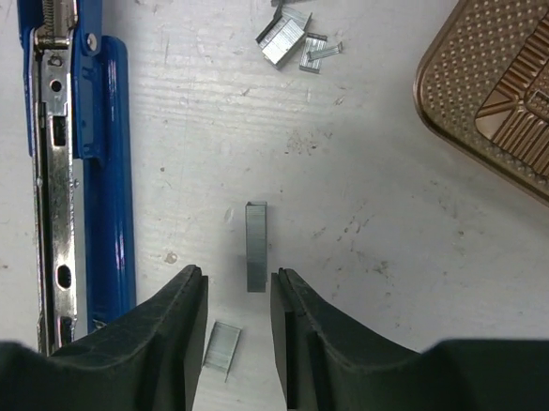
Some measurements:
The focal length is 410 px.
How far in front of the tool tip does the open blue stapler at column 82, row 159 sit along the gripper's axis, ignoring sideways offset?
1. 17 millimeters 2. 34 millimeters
2
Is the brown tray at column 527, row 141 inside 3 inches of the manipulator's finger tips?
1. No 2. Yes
1
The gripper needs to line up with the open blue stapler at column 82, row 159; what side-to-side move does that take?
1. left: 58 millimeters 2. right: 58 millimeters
1
